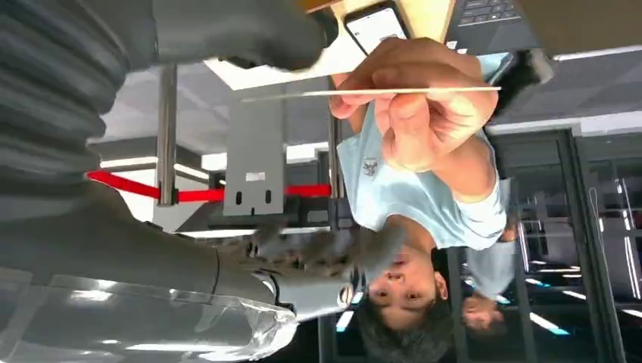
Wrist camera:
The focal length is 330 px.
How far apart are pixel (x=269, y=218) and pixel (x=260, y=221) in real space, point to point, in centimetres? Around 3.4 centimetres.
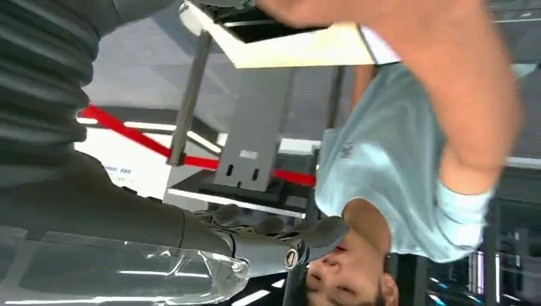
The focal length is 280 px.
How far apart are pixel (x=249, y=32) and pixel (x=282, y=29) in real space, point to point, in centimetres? Around 5.8 centimetres.
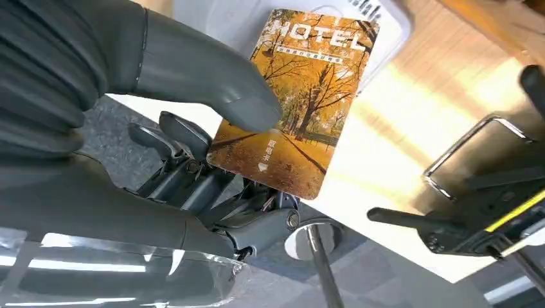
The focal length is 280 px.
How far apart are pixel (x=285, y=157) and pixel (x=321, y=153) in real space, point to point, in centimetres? Around 1.6 centimetres.
